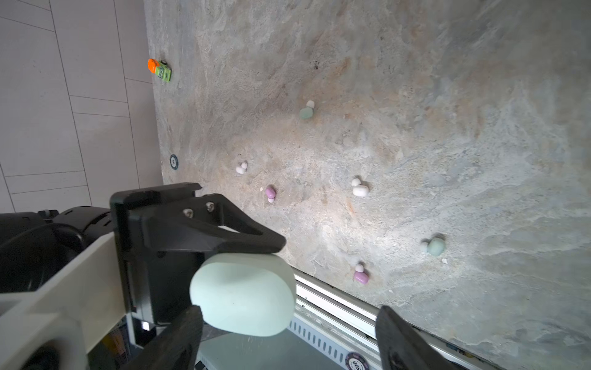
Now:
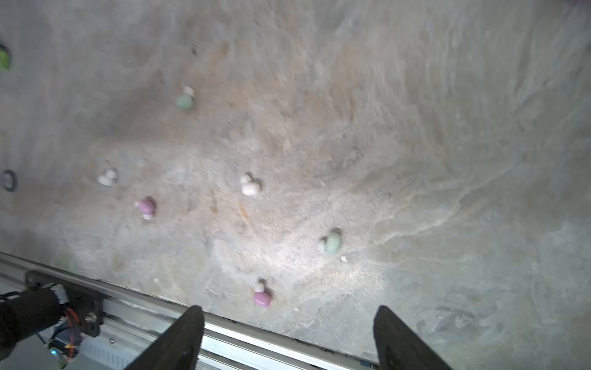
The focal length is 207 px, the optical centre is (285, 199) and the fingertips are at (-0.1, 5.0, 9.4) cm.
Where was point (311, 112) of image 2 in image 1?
[430, 126]
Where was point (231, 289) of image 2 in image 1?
[333, 264]
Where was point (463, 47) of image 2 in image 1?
out of view
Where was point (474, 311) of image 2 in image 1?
[589, 336]
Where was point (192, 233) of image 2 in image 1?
[304, 217]
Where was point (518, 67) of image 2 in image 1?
out of view
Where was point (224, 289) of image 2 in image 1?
[327, 263]
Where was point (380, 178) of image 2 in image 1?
[500, 195]
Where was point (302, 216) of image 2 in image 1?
[407, 218]
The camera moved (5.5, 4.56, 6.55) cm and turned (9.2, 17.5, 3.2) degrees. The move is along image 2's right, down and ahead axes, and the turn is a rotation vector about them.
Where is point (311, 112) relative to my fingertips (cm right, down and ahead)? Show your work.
Same point in image 1: (430, 126)
Lens distortion: small
With the camera's turn undone = (430, 126) rotated by (-9.2, -17.5, -3.2) degrees = (344, 164)
Shift in y = 164 - 112 = 52 px
Pixels from centre = 164 - 199 = -35 px
Depth = (focal length * move down - pixels from centre * move ahead) / shift = (207 * 4.56 - (-35) * 6.55) / 52 = (943.92 - (-229.25)) / 52 = 1173.17 / 52 = 22.6 cm
Right of the camera ~ 2.9 cm
Down from the camera ~ -8.9 cm
Offset = (right, down, depth) - fingertips = (2.9, -8.9, 22.6) - (-0.1, 5.0, 9.4) = (3.0, -13.9, 13.2) cm
Between the fingers? no
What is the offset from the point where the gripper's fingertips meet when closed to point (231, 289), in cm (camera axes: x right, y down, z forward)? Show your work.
Same point in image 1: (333, 264)
Lens distortion: small
With the camera's turn undone = (333, 264) rotated by (-9.2, -17.5, -3.2) degrees = (274, 299)
Shift in x = 274 - 231 = 43 px
Pixels from centre = 274 - 285 = -11 px
Depth = (focal length * move right - pixels from centre * move ahead) / shift = (207 * 5.5 - (-11) * 6.55) / 43 = (1138.5 - (-72.05)) / 43 = 1210.55 / 43 = 28.2 cm
Right of the camera ~ -7.3 cm
Down from the camera ~ 11.3 cm
Offset = (right, down, depth) - fingertips = (-7.3, 11.3, 28.2) - (-0.1, 5.0, 9.4) = (-7.2, 6.3, 18.8) cm
Between the fingers? no
